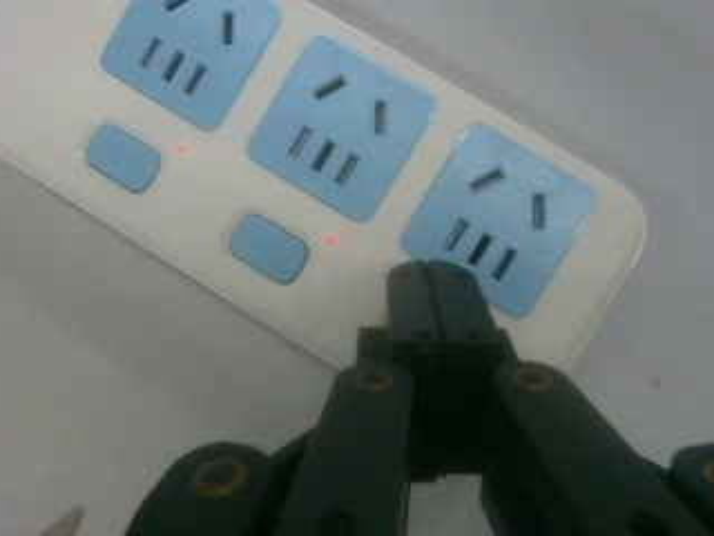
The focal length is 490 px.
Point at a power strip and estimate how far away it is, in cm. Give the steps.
Pixel: (284, 157)
Edges: (217, 291), (365, 36)
Span in pixels = √((365 - 217)² + (291 - 36)²) = 295 px
True span ≈ 6.9 cm
Depth = focal length · true span / span in pixels = 490 · 6.9 / 295 = 11.5 cm
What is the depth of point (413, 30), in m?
0.141
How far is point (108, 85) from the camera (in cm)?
11.6
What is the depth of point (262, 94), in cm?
11.4
